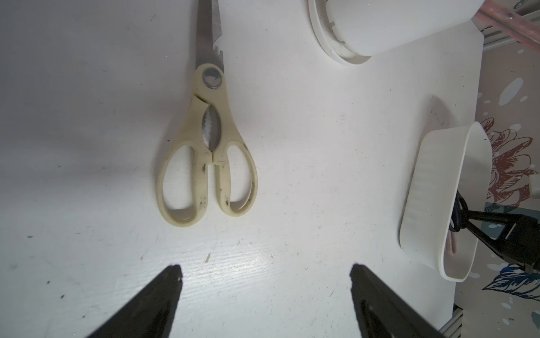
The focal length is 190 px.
Q: The distance from the gripper fingertips to the tall white slant-rimmed holder near (452, 167) is what? [centimetres]
A: 34.6 cm from the fingertips.
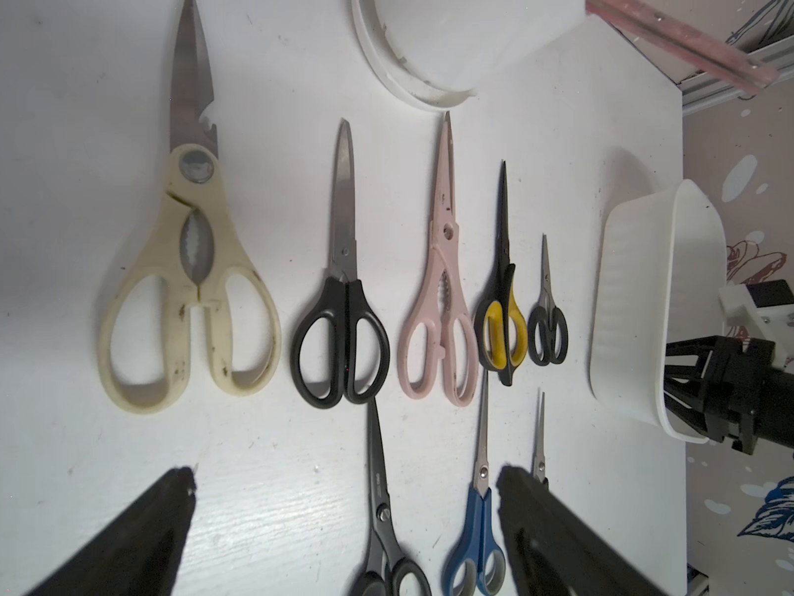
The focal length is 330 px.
Q: The distance from the gripper fingertips to the black-handled scissors near (546, 319) is what? [centimetres]
A: 29.0 cm from the fingertips.
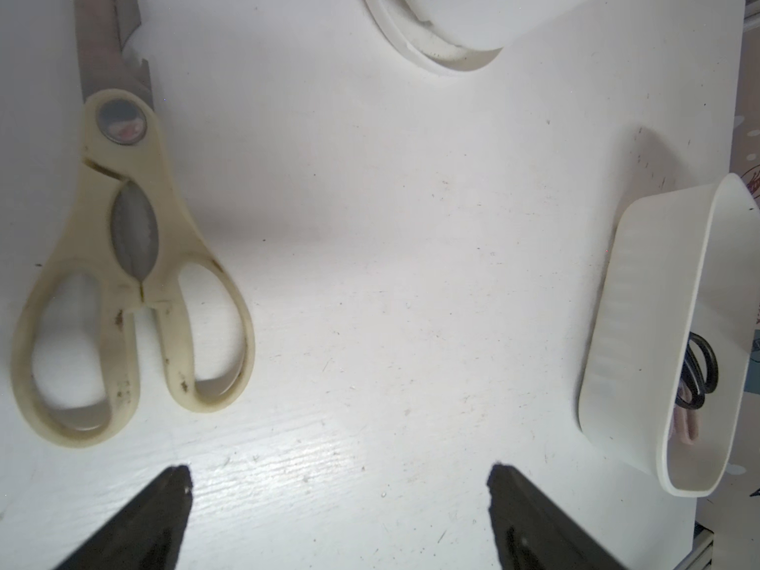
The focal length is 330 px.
Q: The distance from the gripper fingertips to the tall white slant-rimmed holder near (688, 252) is what? [centimetres]
A: 31.4 cm from the fingertips.
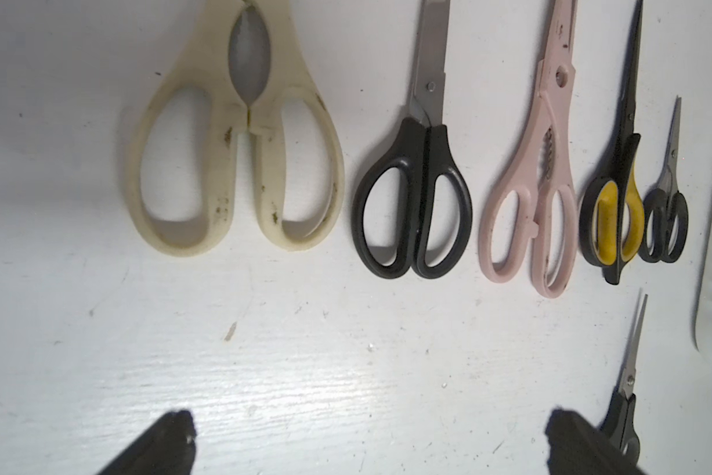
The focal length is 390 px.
Q: The distance from the gripper fingertips to the yellow-black scissors near (612, 214) is what? [centimetres]
A: 23.1 cm from the fingertips.
